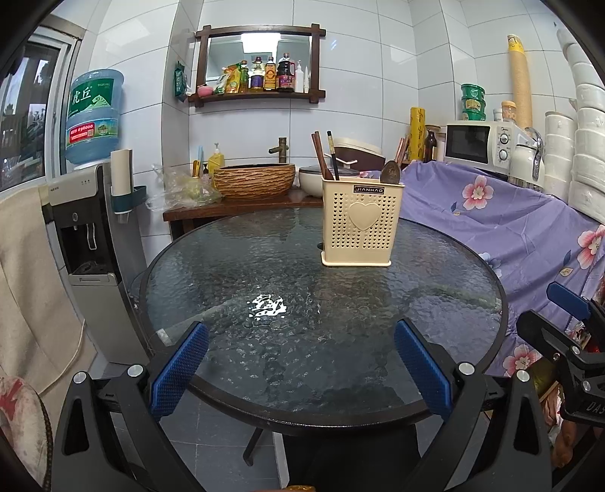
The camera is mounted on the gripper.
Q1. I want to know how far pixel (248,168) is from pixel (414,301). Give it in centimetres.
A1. 78.3 cm

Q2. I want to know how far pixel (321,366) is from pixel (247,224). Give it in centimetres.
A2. 51.6 cm

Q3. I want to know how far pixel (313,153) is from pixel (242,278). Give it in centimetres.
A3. 112.3 cm

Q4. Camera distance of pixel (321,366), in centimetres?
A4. 22.4 cm

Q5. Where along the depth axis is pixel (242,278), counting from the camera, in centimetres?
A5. 38.7 cm

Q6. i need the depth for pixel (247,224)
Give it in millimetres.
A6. 662 mm

